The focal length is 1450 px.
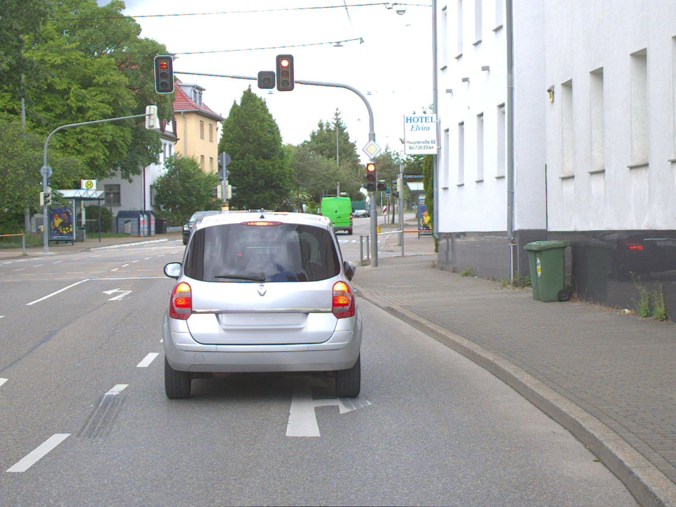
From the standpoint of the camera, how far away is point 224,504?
7858mm

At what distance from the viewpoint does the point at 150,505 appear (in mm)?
7785

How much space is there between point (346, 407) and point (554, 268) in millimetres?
11030

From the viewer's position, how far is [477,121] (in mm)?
32498

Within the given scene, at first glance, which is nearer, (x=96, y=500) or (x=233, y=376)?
(x=96, y=500)

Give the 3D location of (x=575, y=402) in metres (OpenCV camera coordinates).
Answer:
(1.85, 1.15, 11.33)

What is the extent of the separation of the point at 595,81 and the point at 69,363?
32.5 ft

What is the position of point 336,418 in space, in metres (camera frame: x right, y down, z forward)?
(-0.01, 1.27, 11.16)

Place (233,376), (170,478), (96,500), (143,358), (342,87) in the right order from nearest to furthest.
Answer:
(96,500) < (170,478) < (233,376) < (143,358) < (342,87)

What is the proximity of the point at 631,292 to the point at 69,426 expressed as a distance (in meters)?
10.7

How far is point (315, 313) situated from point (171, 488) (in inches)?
134

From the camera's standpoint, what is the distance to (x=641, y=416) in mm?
10454

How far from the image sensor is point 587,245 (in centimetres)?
2269

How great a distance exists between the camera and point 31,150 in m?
69.0

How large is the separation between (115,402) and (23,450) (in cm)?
261

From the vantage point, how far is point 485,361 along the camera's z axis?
15088mm

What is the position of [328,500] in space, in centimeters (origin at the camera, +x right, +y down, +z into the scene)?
(-6, 137, 808)

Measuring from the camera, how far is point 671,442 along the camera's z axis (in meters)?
9.26

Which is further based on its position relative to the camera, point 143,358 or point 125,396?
point 143,358

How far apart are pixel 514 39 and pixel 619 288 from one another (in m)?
9.16

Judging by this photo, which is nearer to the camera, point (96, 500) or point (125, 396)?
point (96, 500)

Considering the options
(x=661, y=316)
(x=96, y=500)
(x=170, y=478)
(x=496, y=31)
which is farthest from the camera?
(x=496, y=31)

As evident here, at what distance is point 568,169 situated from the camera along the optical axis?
77.5 feet
